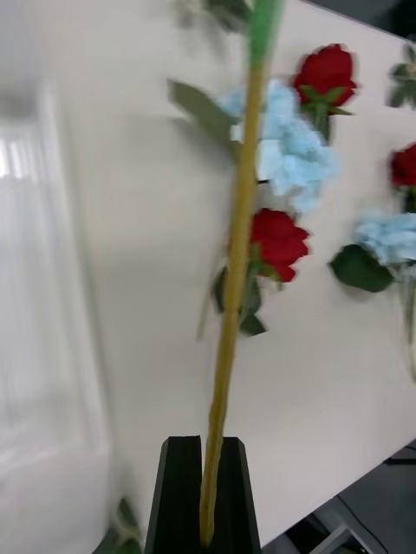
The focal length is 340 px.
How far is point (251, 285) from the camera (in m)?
0.406
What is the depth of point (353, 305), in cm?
52.4
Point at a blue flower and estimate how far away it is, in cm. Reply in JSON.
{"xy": [389, 239], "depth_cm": 47.5}
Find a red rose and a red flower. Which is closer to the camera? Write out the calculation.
Red rose: pixel (403, 168), depth: about 56.7 cm
Red flower: pixel (277, 239), depth: about 36.9 cm
Comparison: 36.9 < 56.7
Answer: red flower
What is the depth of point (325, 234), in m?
0.502
